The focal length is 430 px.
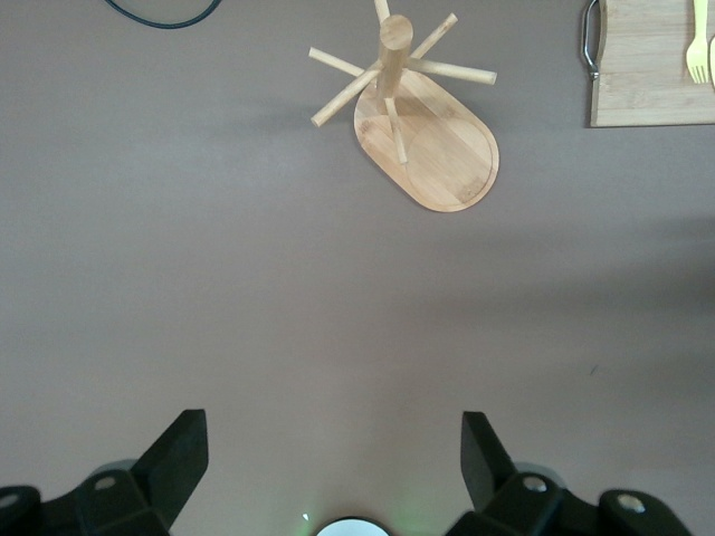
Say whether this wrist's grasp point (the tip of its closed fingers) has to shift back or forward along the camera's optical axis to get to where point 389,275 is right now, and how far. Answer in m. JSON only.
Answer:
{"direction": "forward", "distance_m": 0.474}

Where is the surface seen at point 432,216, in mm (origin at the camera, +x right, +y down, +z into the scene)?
(103, -81, 621)

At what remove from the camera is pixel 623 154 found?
60.0cm

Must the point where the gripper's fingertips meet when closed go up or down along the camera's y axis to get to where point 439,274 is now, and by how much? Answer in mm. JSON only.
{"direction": "up", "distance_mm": 60}

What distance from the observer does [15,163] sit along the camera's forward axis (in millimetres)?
616

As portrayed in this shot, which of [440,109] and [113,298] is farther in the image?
[113,298]

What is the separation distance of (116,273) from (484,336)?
560 mm

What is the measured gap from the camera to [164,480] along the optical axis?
120mm

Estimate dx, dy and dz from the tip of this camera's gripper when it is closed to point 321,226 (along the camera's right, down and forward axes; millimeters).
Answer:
(-47, -130, 462)

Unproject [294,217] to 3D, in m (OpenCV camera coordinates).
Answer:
(-0.096, -0.080, 0.625)

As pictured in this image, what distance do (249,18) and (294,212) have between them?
26.5 cm

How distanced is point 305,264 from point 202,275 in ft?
0.51

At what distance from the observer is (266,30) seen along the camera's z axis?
0.58 m

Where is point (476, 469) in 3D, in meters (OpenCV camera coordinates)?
(0.034, 0.059, 0.129)

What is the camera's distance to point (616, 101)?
22.50 inches

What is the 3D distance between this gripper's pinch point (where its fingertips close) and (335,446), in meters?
0.57

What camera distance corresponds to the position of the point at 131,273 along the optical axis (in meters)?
0.64

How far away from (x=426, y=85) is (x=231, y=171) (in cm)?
29.4

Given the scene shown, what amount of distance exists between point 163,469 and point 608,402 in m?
0.72

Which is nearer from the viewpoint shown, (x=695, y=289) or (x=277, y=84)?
(x=277, y=84)

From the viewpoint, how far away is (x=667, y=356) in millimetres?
654

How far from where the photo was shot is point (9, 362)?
2.208 feet

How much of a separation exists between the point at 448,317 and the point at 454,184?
195 millimetres

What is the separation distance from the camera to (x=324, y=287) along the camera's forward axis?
0.64 metres

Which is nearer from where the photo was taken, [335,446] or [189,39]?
[189,39]
